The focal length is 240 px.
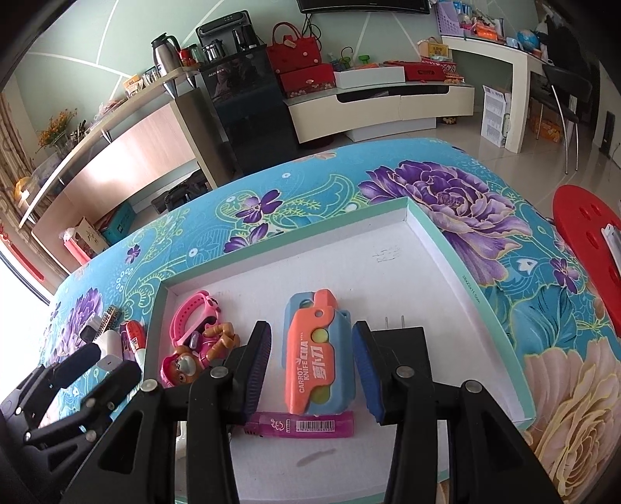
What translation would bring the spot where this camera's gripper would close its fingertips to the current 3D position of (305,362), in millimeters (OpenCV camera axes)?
(-4, 21, 5)

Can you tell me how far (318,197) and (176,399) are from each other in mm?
274

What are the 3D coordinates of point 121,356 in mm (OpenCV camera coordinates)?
(-243, 116, 220)

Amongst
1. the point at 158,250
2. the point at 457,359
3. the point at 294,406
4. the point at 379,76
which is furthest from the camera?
the point at 379,76

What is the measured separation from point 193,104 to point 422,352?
4.122ft

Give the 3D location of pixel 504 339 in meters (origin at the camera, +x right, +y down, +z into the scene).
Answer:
(0.134, 0.050, 0.117)

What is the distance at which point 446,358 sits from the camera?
0.148m

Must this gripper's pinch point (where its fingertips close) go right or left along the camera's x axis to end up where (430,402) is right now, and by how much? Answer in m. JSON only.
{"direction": "right", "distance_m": 0.037}

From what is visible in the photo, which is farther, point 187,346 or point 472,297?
point 187,346

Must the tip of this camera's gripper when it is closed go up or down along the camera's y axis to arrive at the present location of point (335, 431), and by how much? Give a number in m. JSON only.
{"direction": "down", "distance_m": 0.072}

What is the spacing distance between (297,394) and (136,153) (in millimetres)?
1569

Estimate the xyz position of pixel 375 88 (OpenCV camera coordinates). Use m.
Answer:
(0.363, -0.980, 0.999)

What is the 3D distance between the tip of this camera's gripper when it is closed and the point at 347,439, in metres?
0.087

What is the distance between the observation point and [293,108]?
1010mm

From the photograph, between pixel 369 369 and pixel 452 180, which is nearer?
pixel 369 369

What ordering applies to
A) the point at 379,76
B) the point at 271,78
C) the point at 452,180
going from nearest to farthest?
1. the point at 452,180
2. the point at 271,78
3. the point at 379,76

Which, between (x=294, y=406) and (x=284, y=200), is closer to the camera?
(x=294, y=406)

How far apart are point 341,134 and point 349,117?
0.875 ft

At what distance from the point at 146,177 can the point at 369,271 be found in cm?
156.0

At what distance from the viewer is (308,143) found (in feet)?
4.166

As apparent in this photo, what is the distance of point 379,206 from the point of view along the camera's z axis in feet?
0.737

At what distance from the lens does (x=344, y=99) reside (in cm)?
103.2

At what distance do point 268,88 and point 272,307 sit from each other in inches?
43.96

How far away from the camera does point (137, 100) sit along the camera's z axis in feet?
1.766

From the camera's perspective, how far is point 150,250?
1.070 feet

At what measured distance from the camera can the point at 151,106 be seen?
100.3 centimetres

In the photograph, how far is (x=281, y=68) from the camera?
3.205ft
